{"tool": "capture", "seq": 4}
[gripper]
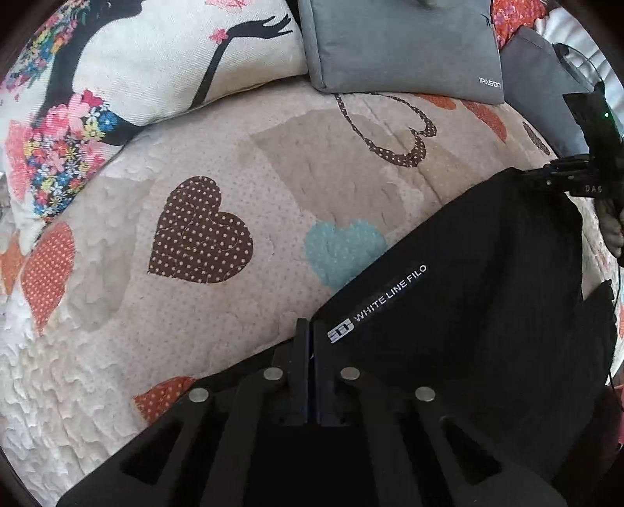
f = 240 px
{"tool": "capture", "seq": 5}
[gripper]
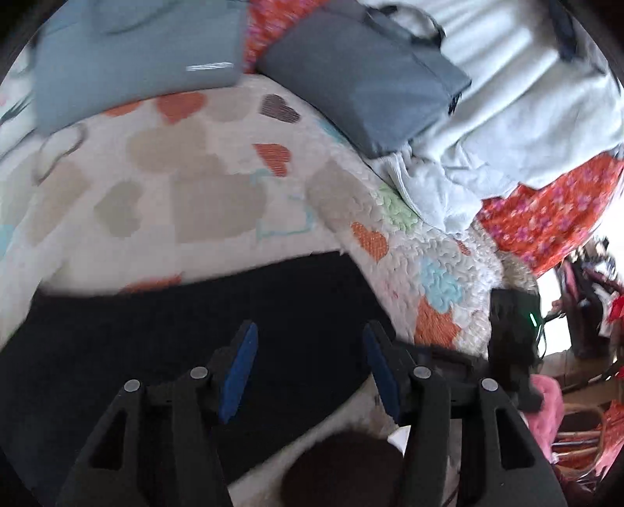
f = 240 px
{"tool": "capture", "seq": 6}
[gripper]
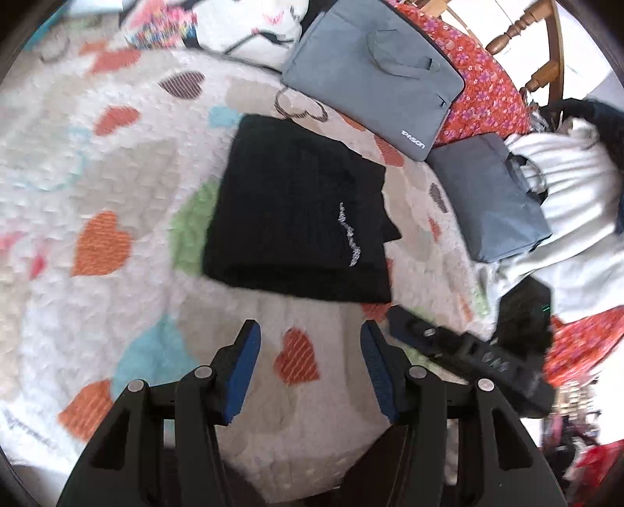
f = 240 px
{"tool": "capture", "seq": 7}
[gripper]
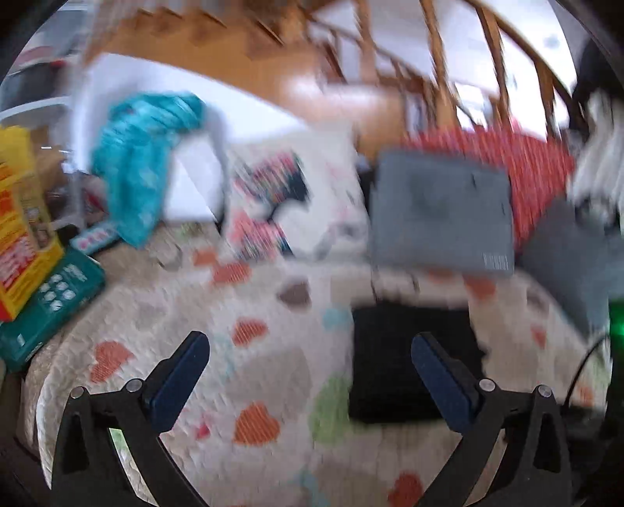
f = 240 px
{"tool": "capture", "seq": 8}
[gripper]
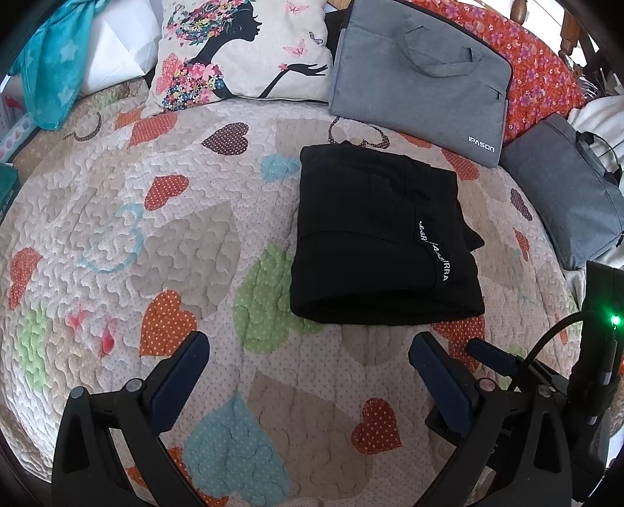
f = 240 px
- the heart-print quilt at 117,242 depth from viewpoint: 20.3 centimeters
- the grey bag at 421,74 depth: 30.3 centimeters
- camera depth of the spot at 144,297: 18.1 centimeters
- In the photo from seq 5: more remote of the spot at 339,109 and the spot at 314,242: The spot at 339,109
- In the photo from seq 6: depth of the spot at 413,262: 33.5 centimeters
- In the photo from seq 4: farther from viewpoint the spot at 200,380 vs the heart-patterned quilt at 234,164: The heart-patterned quilt at 234,164
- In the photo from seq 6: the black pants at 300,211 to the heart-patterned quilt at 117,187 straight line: 17.5 centimeters
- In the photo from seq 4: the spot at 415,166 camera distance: 20.8 centimeters
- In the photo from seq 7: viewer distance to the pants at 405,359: 23.6 centimeters
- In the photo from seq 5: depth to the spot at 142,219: 22.7 centimeters
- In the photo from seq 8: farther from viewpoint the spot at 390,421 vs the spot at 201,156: The spot at 201,156
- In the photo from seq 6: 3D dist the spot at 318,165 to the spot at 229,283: 13.5 centimeters
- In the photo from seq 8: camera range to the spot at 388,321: 18.9 centimeters
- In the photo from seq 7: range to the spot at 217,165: 64.8 centimeters
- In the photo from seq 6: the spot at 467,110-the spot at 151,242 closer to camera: The spot at 151,242
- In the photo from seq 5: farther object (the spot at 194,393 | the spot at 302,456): The spot at 302,456
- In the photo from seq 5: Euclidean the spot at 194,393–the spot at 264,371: 16.6 centimeters
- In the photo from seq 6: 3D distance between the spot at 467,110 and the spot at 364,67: 35.1 centimeters
